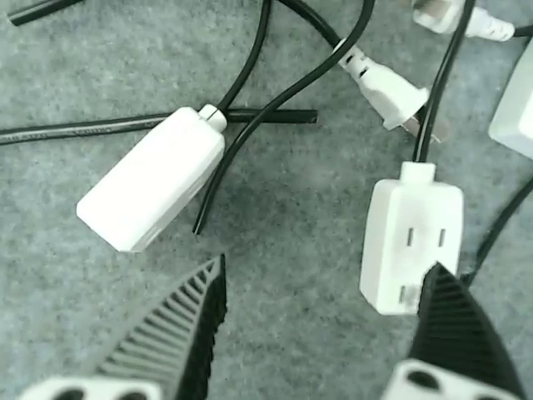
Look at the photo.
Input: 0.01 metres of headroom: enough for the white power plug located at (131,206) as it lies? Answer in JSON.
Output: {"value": false}
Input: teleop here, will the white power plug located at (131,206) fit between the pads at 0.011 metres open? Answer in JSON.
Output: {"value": false}
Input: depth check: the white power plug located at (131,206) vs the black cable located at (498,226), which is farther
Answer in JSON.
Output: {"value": "black cable"}
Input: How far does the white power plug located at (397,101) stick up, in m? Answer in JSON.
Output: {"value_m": 0.019}
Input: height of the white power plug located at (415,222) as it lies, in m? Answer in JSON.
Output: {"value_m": 0.023}
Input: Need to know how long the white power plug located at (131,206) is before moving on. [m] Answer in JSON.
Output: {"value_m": 0.057}
